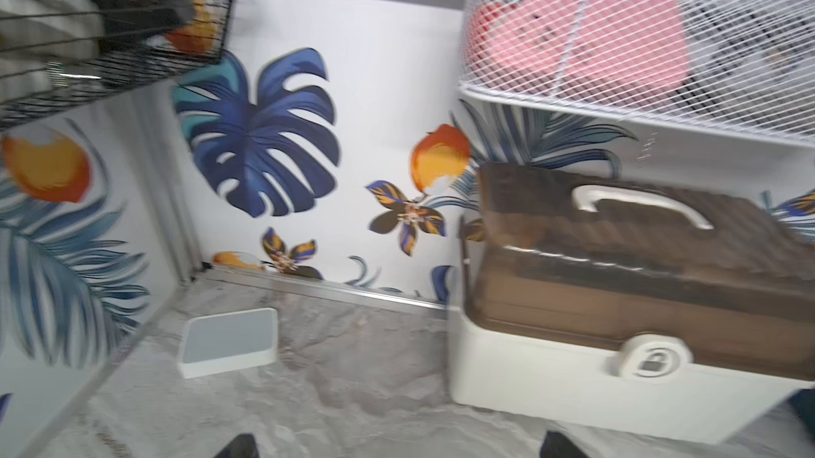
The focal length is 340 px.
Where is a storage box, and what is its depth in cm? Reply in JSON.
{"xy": [646, 310], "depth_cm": 26.8}
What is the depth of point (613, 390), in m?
0.320
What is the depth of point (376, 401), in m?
0.385
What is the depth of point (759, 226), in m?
0.326
